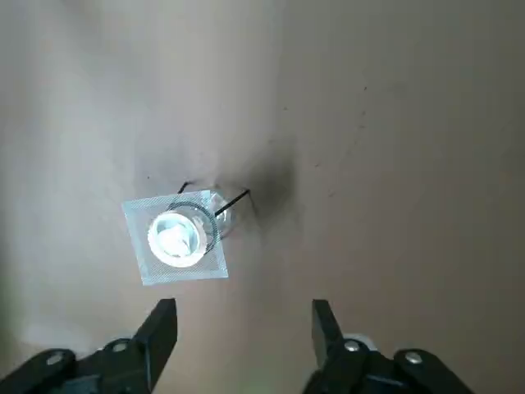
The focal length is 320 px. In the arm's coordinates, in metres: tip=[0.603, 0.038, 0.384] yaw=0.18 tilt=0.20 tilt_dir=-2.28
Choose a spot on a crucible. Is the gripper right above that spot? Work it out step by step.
Crucible: pixel (155, 222)
Spot straight below the gripper: (295, 176)
Error right in the picture ≈ -0.180 m
Error up in the picture ≈ -0.045 m
Picture right, in the arm's axes = (cos(yaw), sin(yaw)) = (cos(0.18), sin(0.18)) = (0.984, 0.179)
Picture up, in the arm's axes = (-sin(yaw), cos(yaw)) = (-0.179, 0.984)
Move = error right × picture right + error up × picture up = -0.180 × (0.984, 0.179) + (-0.045) × (-0.179, 0.984) = (-0.169, -0.076) m
Goal = tip + move = (0.603, 0.038) + (-0.169, -0.076) = (0.434, -0.038) m
Distance to move = √((-0.169)² + (-0.076)²) = 0.185 m
Lined up (within 0.02 m)? 0.185 ≥ 0.02, so no
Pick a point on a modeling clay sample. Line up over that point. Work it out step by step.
Modeling clay sample: pixel (175, 238)
Spot straight below the gripper: (295, 176)
Error right in the picture ≈ -0.153 m
Error up in the picture ≈ -0.066 m
Picture right, in the arm's axes = (cos(yaw), sin(yaw)) = (cos(0.18), sin(0.18)) = (0.984, 0.179)
Picture up, in the arm's axes = (-sin(yaw), cos(yaw)) = (-0.179, 0.984)
Move = error right × picture right + error up × picture up = -0.153 × (0.984, 0.179) + (-0.066) × (-0.179, 0.984) = (-0.139, -0.092) m
Goal = tip + move = (0.603, 0.038) + (-0.139, -0.092) = (0.464, -0.054) m
Distance to move = √((-0.139)² + (-0.092)²) = 0.167 m
Lined up to begin with (within 0.02 m)? 0.167 ≥ 0.02, so no
